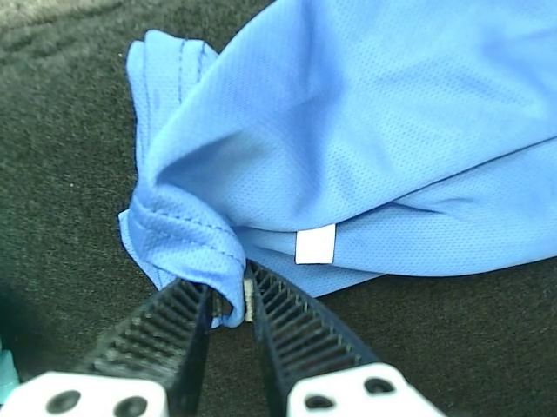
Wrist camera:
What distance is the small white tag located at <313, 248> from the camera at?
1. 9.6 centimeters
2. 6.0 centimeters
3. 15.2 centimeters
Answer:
3
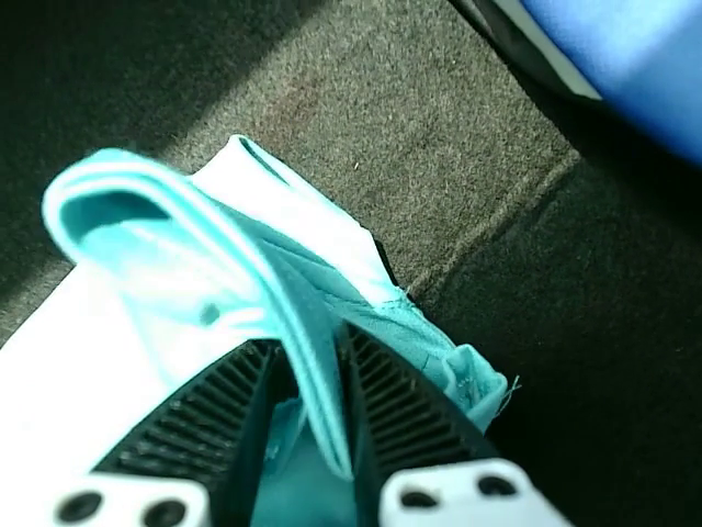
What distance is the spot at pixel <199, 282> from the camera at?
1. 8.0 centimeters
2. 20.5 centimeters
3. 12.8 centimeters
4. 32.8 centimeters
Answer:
3
